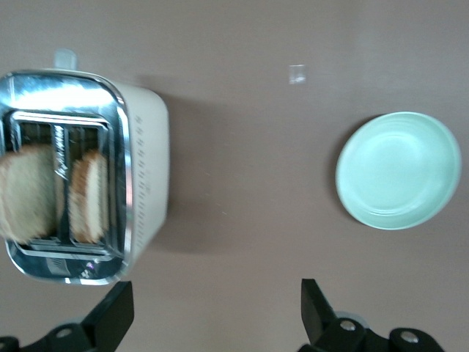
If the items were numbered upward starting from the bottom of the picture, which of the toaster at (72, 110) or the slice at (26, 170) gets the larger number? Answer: the toaster
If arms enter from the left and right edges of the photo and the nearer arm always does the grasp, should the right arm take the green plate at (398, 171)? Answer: yes
